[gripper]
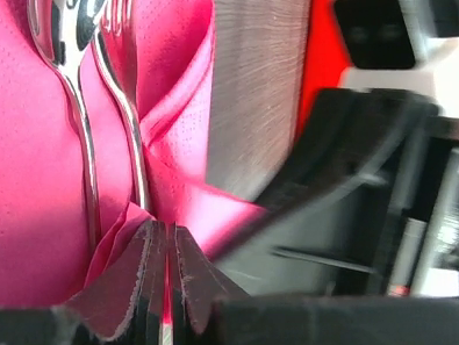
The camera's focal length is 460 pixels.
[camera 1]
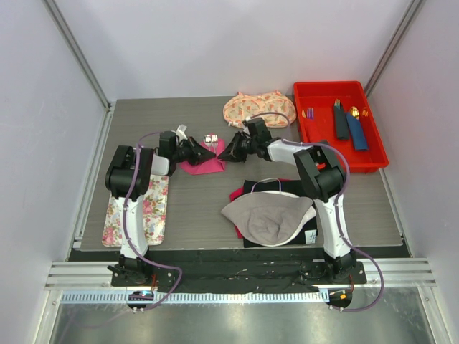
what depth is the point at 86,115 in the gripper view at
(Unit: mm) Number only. 119
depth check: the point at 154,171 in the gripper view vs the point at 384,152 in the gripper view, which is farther point at 384,152 in the gripper view
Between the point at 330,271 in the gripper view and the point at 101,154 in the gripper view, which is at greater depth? point at 330,271 in the gripper view
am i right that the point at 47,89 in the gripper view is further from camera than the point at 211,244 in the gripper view Nope.
